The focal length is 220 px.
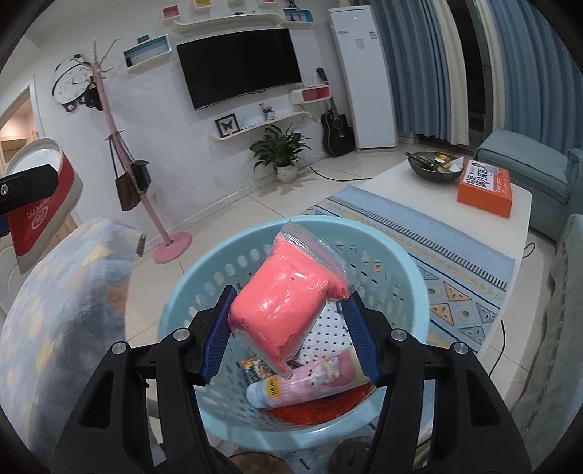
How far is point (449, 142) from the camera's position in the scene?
193.5cm

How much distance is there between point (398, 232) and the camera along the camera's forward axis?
0.602m

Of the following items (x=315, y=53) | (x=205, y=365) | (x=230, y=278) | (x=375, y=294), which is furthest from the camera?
(x=315, y=53)

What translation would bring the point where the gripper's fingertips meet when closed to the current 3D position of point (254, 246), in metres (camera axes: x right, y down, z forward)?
(-0.055, -0.023, 0.183)

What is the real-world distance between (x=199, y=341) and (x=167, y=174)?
6.194 feet

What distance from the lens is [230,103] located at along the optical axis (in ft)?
5.351

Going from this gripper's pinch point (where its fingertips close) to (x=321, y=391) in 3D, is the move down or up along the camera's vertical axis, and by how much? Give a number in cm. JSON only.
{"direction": "down", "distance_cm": 13.9}

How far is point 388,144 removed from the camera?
219.9 centimetres

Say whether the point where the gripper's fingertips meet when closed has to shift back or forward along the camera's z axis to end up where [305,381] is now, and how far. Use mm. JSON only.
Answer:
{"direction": "forward", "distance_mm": 91}

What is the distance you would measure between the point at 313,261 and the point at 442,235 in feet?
1.966

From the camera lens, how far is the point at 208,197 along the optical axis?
1877mm

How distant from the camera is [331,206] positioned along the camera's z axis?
796mm

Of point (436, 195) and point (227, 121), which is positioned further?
point (227, 121)

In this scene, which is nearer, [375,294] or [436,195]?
[375,294]

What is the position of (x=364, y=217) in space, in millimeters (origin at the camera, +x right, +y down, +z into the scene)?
(232, -65, 697)

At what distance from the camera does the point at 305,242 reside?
12.9 centimetres

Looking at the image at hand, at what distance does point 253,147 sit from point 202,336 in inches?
78.48

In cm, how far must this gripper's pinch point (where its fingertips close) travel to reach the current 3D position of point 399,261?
12.4

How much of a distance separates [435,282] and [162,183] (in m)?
1.891

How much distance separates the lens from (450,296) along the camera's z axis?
395mm

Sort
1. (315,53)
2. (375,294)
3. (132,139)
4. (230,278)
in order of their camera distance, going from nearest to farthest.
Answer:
(375,294), (230,278), (132,139), (315,53)

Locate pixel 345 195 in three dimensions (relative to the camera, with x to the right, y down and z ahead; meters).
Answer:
(0.203, -0.161, 0.838)

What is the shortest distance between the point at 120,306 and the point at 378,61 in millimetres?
2585

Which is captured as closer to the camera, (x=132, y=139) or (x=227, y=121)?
(x=132, y=139)

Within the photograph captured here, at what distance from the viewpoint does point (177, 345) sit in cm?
6.3

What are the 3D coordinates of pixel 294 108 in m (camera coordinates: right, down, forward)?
(0.026, -1.283, 1.987)

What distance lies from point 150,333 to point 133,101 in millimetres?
1657
